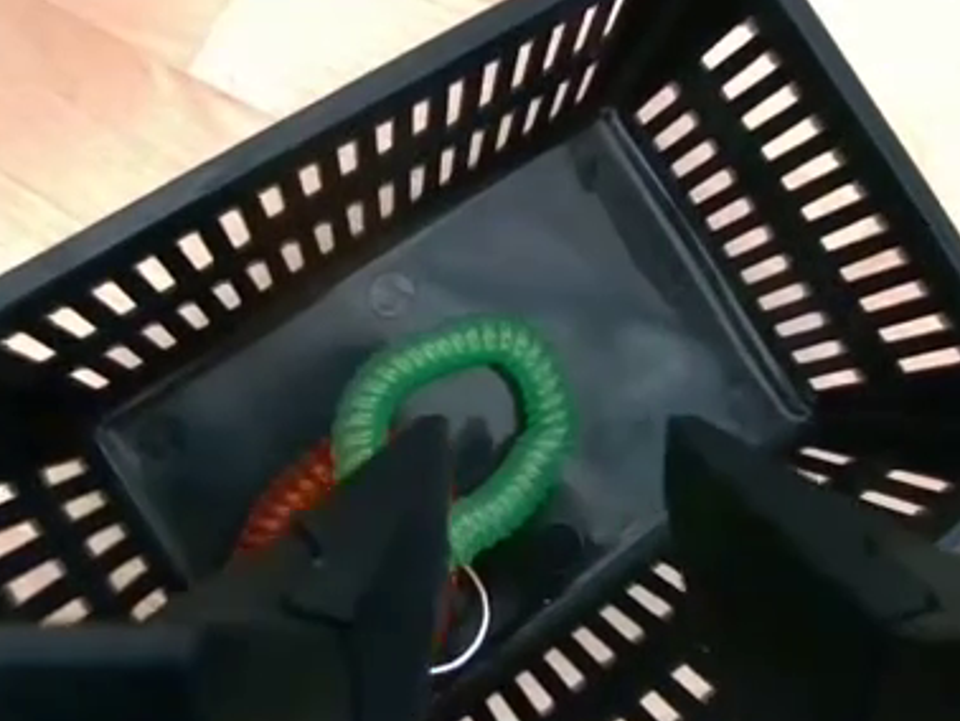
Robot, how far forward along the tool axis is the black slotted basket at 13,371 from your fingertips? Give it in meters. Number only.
0.016
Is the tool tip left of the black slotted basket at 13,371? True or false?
false
